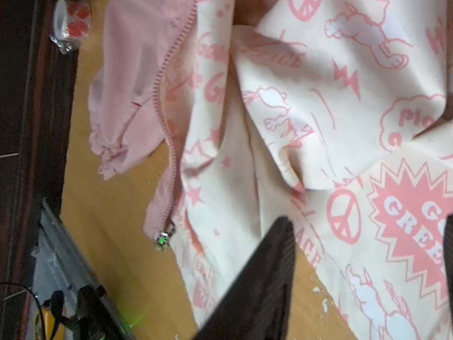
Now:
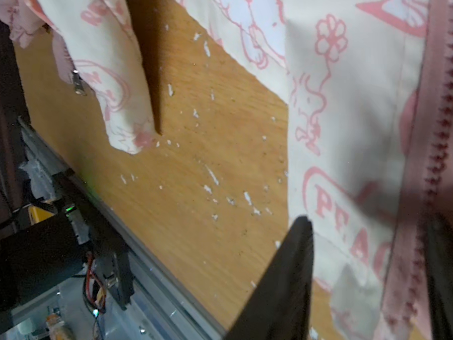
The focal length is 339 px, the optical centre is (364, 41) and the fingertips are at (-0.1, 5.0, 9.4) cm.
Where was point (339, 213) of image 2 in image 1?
out of view
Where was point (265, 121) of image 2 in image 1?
out of view
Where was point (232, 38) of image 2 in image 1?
[360, 323]
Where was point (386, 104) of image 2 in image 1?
out of view
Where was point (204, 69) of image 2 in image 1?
[317, 318]
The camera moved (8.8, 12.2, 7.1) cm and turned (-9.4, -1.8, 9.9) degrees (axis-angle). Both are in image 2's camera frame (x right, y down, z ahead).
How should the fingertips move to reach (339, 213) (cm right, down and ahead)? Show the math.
Match in image 1: out of view, so can't triangulate
Depth ≈ 11.0 cm
Right of the camera ≈ -0.8 cm
Down from the camera ≈ 5.2 cm
From the fingertips = (right, down, depth) − fingertips = (-0.8, 5.2, 11.0) − (-0.1, 5.0, 9.4) = (-0.7, 0.2, 1.6) cm
Between the fingers? maybe
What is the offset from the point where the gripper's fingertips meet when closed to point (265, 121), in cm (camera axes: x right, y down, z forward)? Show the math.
Match in image 1: out of view, so can't triangulate
Depth ≈ 15.7 cm
Right of the camera ≈ -4.6 cm
Down from the camera ≈ 3.5 cm
From the fingertips = (right, down, depth) − fingertips = (-4.6, 3.5, 15.7) − (-0.1, 5.0, 9.4) = (-4.5, -1.5, 6.3) cm
Between the fingers? no
